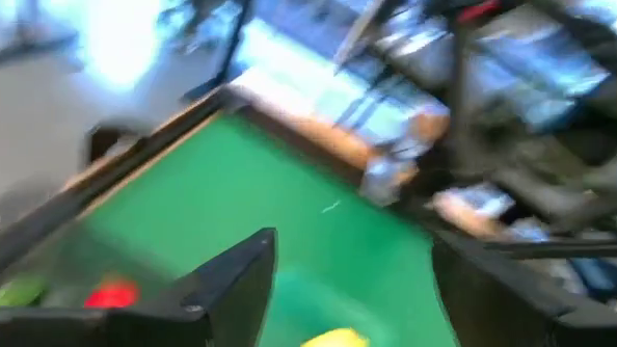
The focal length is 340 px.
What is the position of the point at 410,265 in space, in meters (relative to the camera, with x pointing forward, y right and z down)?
(0.456, 0.141, 0.127)

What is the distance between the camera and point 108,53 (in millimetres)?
1775

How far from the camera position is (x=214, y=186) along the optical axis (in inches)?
15.82

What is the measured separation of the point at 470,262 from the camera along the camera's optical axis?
76mm

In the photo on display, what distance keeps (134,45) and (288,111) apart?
1756mm

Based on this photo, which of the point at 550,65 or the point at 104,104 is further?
the point at 104,104

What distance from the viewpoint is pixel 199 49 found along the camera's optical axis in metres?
2.175

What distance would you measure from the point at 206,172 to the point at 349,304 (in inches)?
8.97

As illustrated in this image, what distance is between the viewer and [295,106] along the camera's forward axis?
577mm

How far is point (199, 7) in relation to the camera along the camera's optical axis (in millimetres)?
2175

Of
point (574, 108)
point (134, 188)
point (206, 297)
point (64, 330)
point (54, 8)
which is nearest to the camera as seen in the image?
point (64, 330)

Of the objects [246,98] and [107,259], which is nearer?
[107,259]

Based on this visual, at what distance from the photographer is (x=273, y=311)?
1.066 ft

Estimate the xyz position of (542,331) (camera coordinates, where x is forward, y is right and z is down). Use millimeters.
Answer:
(54, 39, 27)

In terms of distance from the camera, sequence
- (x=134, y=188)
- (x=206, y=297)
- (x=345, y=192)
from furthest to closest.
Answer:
(x=345, y=192) → (x=134, y=188) → (x=206, y=297)

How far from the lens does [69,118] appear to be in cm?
139.7

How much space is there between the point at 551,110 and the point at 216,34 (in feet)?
7.630

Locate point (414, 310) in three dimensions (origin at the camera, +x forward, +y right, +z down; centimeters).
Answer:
(40.7, 13.2, 16.9)

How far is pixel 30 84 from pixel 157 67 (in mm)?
588

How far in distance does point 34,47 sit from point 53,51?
0.069m

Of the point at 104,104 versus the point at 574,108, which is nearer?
the point at 574,108

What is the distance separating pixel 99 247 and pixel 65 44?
1852 mm

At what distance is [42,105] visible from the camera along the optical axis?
138.6 cm
